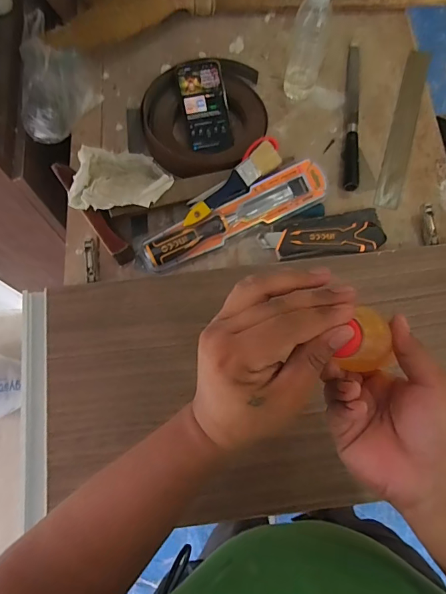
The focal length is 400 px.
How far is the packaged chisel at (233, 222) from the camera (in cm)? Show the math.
Edges: (142, 257), (324, 175)
Real span ≈ 31.5 cm
Span in the image = √((324 − 142)² + (257 − 175)²) = 200 px
Depth = focal length × real span / span in the image = 400 × 31.5 / 200 = 63.0 cm
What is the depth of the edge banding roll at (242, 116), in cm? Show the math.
Edges: (140, 117), (267, 117)
Real span ≈ 22.0 cm
Span in the image = 267 − 140 = 127 px
Depth = focal length × real span / span in the image = 400 × 22.0 / 127 = 69.3 cm
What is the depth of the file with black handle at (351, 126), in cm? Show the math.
Edges: (350, 44), (350, 191)
Real span ≈ 26.4 cm
Span in the image = 191 − 44 = 147 px
Depth = focal length × real span / span in the image = 400 × 26.4 / 147 = 71.8 cm
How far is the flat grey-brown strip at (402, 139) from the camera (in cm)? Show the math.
Edges: (420, 50), (385, 208)
Real span ≈ 29.3 cm
Span in the image = √((420 − 385)² + (208 − 50)²) = 162 px
Depth = focal length × real span / span in the image = 400 × 29.3 / 162 = 72.3 cm
